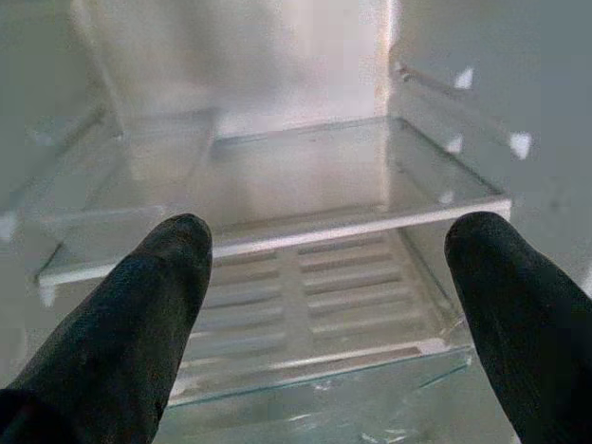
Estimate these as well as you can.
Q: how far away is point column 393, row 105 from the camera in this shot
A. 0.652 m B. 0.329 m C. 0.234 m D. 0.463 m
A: D
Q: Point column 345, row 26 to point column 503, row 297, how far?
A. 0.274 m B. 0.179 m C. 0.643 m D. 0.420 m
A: D
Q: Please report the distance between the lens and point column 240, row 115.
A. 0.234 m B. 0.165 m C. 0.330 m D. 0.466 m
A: D
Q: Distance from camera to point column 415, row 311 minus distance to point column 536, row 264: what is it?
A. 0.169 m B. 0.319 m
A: B
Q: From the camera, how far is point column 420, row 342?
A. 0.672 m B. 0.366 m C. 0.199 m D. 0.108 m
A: B
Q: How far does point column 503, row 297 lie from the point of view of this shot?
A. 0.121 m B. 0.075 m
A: B
